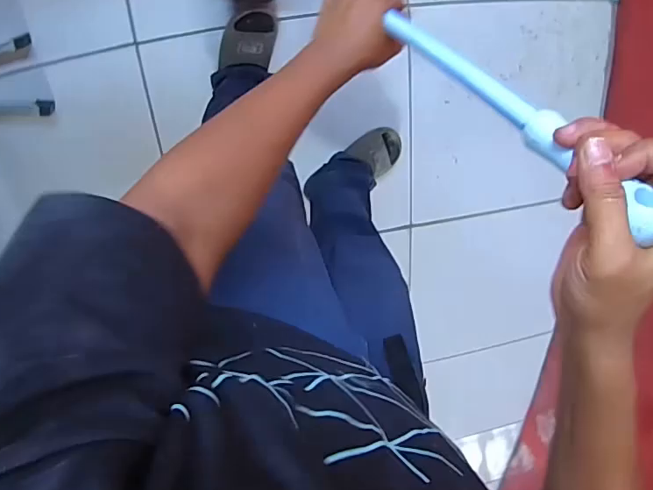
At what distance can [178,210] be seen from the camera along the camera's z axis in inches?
13.22

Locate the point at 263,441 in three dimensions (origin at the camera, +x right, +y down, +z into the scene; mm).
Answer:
(-28, 91, 234)

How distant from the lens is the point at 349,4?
0.47m

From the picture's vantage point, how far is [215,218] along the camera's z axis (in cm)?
35.3

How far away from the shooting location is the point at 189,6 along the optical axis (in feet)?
3.30

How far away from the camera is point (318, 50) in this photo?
457mm

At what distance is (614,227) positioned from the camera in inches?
8.87

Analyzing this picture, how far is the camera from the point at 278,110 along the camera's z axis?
41.6cm

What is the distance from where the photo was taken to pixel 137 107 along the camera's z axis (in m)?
1.11

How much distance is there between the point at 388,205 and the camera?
4.582 feet
